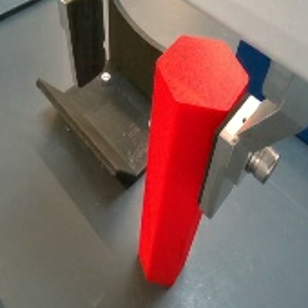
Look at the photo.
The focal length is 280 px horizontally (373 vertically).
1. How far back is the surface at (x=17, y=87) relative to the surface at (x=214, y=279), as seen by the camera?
0.087m
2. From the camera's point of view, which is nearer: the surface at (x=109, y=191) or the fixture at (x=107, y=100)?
the surface at (x=109, y=191)
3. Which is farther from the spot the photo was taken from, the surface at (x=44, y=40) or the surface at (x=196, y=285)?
the surface at (x=44, y=40)
